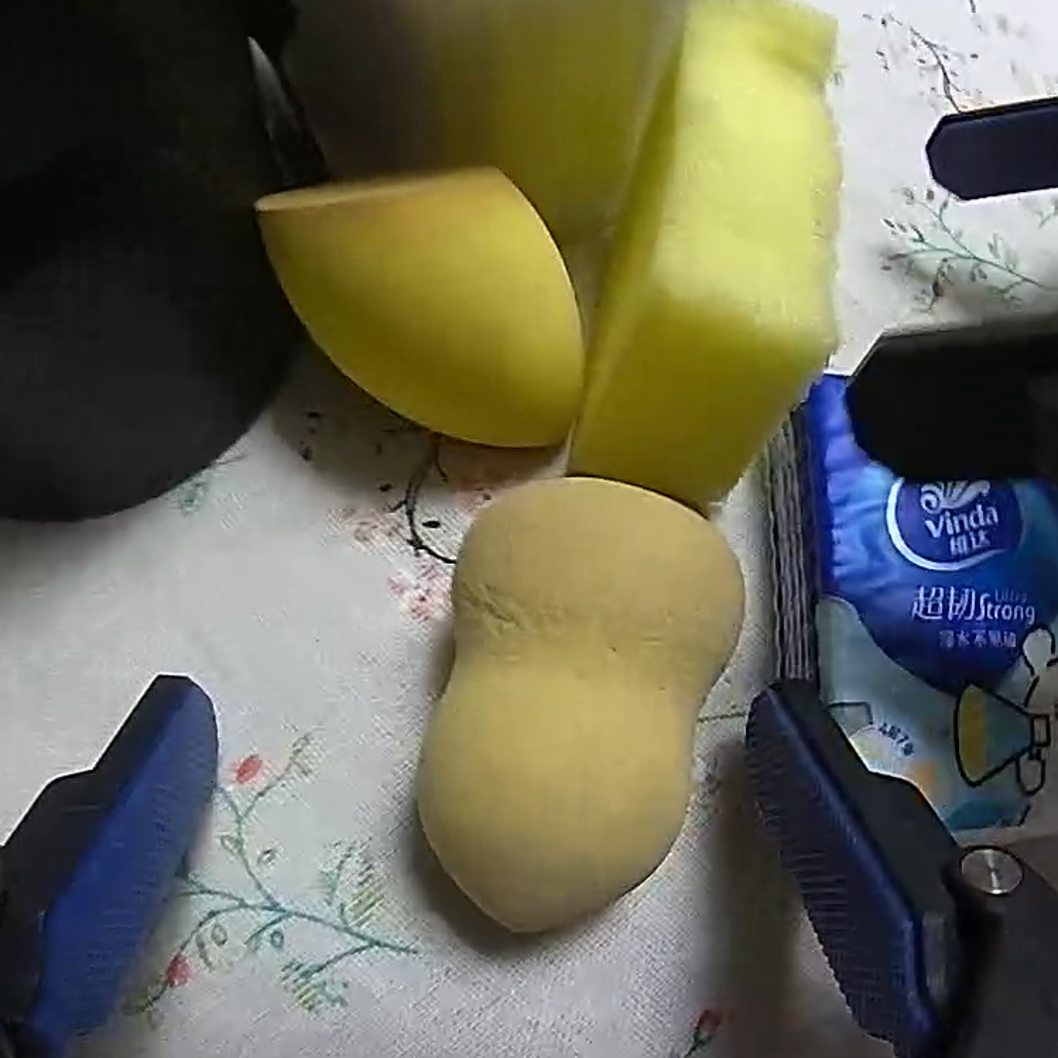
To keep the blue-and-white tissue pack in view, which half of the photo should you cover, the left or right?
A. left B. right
A. left
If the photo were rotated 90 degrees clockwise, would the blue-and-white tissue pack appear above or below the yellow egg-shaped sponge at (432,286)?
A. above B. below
B. below
